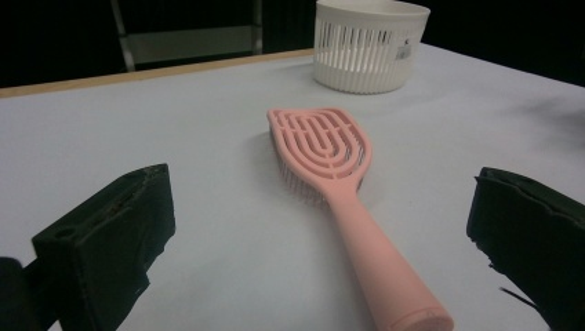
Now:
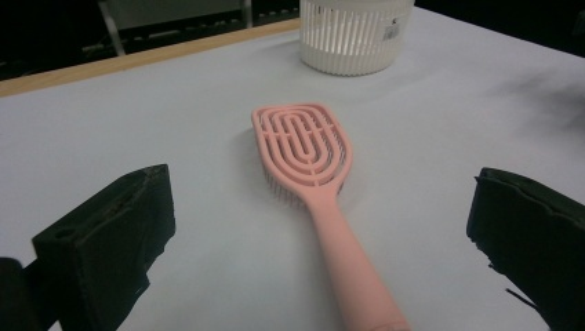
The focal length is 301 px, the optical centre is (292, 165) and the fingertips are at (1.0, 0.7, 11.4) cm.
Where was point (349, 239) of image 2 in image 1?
[374, 227]
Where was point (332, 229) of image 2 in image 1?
[354, 217]
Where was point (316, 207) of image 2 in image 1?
[335, 198]
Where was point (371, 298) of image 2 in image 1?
[402, 283]
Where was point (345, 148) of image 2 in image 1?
[364, 145]
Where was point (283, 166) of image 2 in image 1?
[301, 158]
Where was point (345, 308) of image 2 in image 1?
[373, 295]
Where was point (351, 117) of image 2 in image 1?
[365, 128]
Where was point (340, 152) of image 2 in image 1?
[358, 149]
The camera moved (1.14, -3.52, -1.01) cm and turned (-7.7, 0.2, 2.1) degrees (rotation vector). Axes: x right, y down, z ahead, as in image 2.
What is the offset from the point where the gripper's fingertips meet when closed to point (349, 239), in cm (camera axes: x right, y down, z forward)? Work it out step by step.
In image 1: (374, 227)
Lens distortion: small
Without the rotation = (374, 227) rotated by (7.7, -0.2, -2.1) degrees = (373, 183)
Disparity in y = 183 - 239 = -56 px
Pixels from centre = 183 - 165 = 18 px
Depth = (focal length * move down - pixels from centre * move ahead) / disparity = (301 * (-3.52) - 18 * (-1.01)) / (-56) = (-1059.52 - (-18.18)) / (-56) = -1041.34 / (-56) = 18.6 cm
Right of the camera = (x - centre x) * depth / focal length = (349 - 292) * 18.6 / 301 = 3.5 cm
Down from the camera = (y - centre y) * depth / focal length = (239 - 165) * 18.6 / 301 = 4.6 cm
From the fingertips = (right, down, depth) - fingertips = (3.5, 4.6, 18.6) - (1.0, 0.7, 11.4) = (2.5, 3.9, 7.2) cm
Would the fingertips close on that exact spot? no
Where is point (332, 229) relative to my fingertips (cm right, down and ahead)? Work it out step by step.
In image 1: (354, 217)
Lens distortion: small
Without the rotation = (354, 217) rotated by (7.7, -0.2, -2.1) degrees = (353, 174)
Disparity in y = 174 - 229 = -55 px
Pixels from centre = 174 - 165 = 9 px
Depth = (focal length * move down - pixels from centre * move ahead) / disparity = (301 * (-3.52) - 9 * (-1.01)) / (-55) = (-1059.52 - (-9.09)) / (-55) = -1050.43 / (-55) = 19.1 cm
Right of the camera = (x - centre x) * depth / focal length = (332 - 292) * 19.1 / 301 = 2.5 cm
Down from the camera = (y - centre y) * depth / focal length = (229 - 165) * 19.1 / 301 = 4.1 cm
From the fingertips = (right, down, depth) - fingertips = (2.5, 4.1, 19.1) - (1.0, 0.7, 11.4) = (1.5, 3.4, 7.7) cm
Would the fingertips close on that exact spot? no
